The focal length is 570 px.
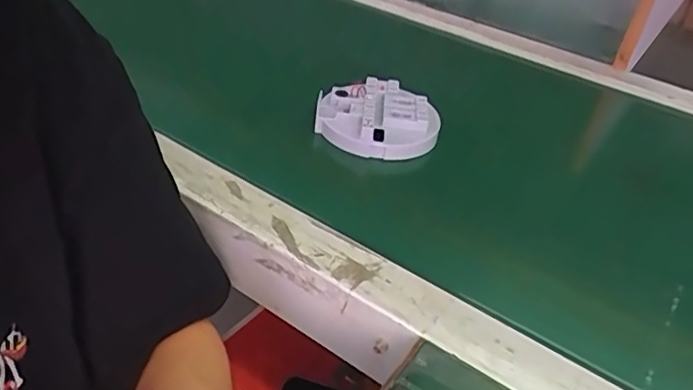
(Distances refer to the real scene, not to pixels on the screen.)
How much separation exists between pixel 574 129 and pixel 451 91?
24.4cm

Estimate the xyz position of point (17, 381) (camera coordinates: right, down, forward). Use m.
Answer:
(-0.131, 0.075, 0.227)

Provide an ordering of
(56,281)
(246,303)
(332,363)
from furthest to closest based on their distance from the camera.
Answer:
(332,363) → (246,303) → (56,281)

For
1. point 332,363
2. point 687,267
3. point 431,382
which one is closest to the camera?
point 431,382

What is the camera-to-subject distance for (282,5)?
131.8cm

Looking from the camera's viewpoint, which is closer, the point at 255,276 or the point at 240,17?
the point at 255,276

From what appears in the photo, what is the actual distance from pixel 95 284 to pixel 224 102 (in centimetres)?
120.8

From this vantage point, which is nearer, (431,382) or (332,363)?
(431,382)

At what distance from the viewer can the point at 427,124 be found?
464mm

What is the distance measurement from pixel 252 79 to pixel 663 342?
104.4 centimetres

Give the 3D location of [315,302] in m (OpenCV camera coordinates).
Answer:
(-0.019, 0.066, 0.351)

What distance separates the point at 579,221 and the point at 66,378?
0.85 meters

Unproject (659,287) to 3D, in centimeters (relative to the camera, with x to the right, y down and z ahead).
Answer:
(52.6, 15.6, 95.5)

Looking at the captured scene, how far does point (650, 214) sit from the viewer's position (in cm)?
80.2

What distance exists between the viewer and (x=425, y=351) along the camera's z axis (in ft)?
0.99

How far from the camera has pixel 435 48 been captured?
90.3 cm

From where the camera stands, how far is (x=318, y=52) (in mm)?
1235

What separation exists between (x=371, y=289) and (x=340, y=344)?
4.9cm

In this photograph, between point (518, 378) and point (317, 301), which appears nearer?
point (518, 378)

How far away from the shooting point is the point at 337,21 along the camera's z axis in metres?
1.18

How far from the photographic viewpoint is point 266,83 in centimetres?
136.3

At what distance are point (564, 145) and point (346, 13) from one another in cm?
57.9

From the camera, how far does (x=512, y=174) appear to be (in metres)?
0.92
